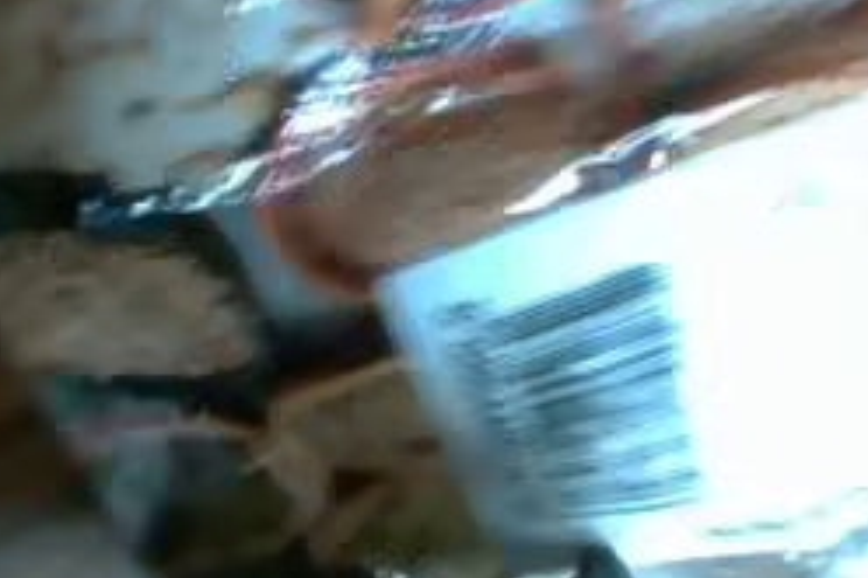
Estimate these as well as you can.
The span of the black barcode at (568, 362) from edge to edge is 1.5 cm.
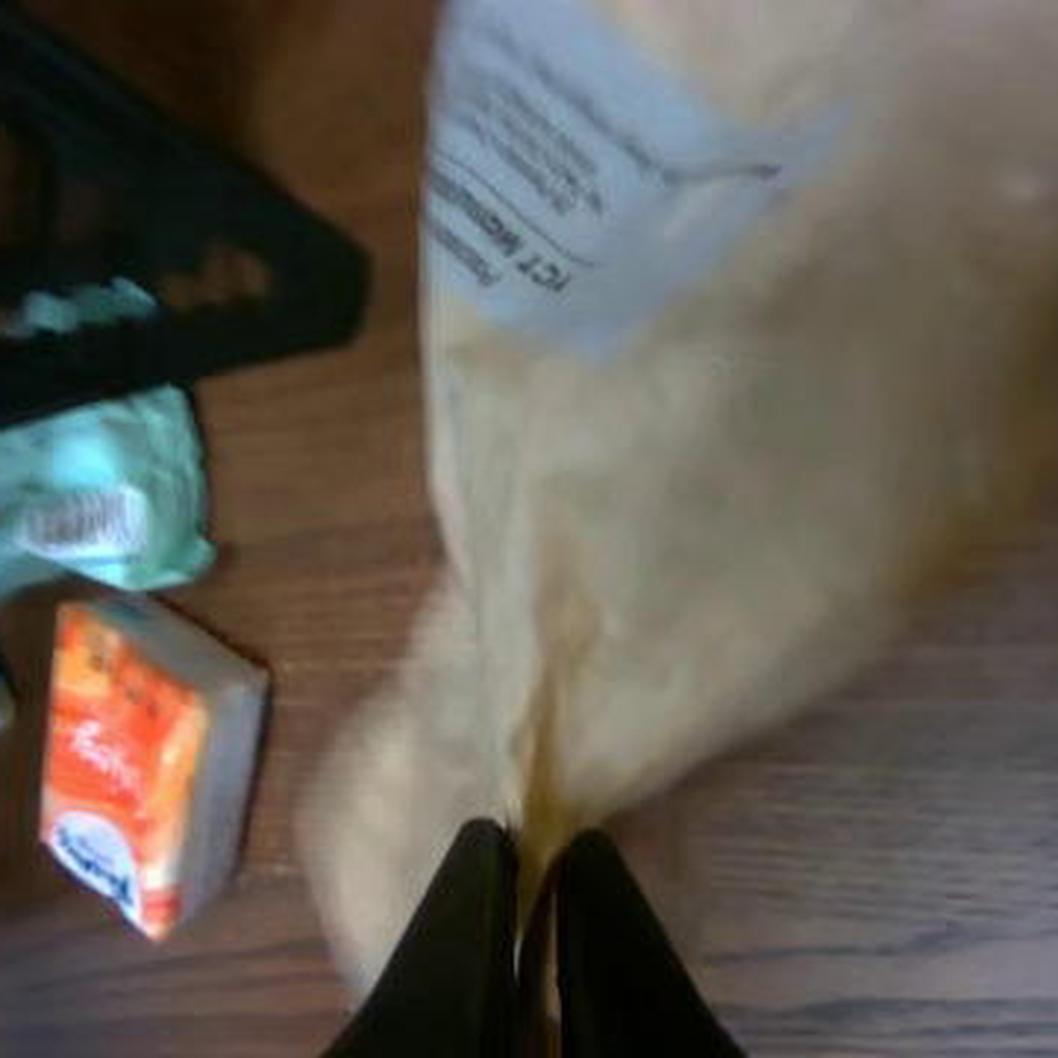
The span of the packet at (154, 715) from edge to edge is 5.3 cm.
